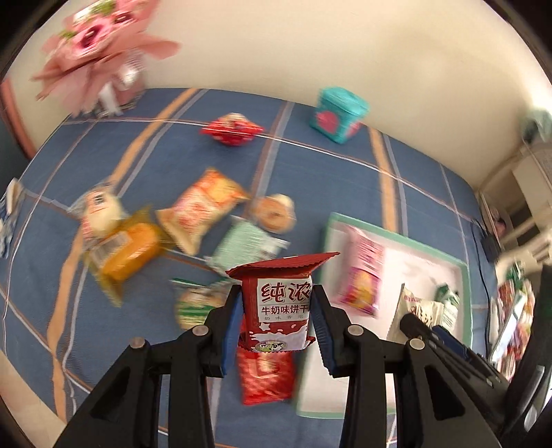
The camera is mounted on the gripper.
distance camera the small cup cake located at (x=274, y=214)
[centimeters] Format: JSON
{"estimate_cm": 23.9}
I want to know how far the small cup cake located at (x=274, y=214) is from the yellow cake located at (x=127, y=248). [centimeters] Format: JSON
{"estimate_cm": 16.5}
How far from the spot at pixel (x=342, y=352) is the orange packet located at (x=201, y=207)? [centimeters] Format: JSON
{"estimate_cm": 19.8}
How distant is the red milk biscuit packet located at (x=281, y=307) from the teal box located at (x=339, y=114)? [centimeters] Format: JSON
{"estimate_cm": 32.7}
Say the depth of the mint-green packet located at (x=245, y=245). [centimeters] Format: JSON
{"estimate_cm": 21.7}
